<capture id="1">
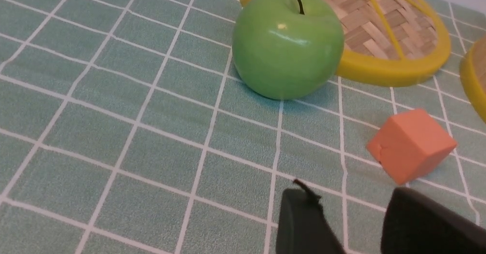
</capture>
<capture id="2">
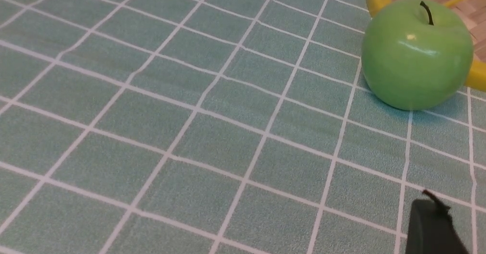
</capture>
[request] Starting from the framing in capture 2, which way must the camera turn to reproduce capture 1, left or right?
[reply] right
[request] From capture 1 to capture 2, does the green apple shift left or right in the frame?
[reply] right
